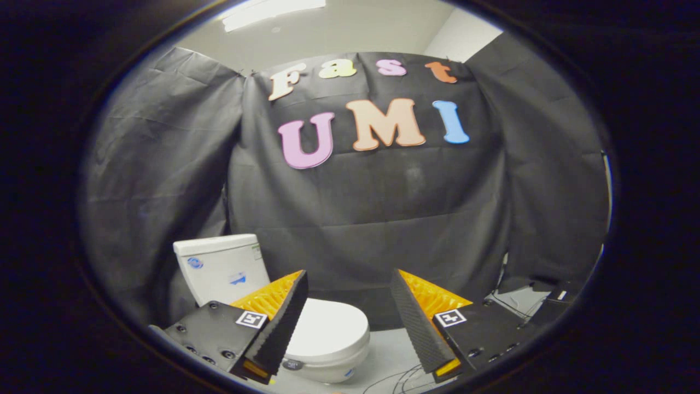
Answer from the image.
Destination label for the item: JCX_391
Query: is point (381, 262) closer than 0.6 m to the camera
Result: No.
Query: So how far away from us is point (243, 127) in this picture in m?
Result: Roughly 0.818 m.
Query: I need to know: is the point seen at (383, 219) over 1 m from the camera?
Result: No.
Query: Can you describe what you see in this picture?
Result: Through a round fisheye view, two black and yellow gripper fingers reach toward a small white toilet in front of black cloth decorated with colourful letters spelling 'Fast UMI'.
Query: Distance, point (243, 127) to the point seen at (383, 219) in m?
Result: Roughly 0.984 m.
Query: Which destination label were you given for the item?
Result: The destination label is JCX_391.
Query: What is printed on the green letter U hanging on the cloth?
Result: The letter U is pink-purple, not green.
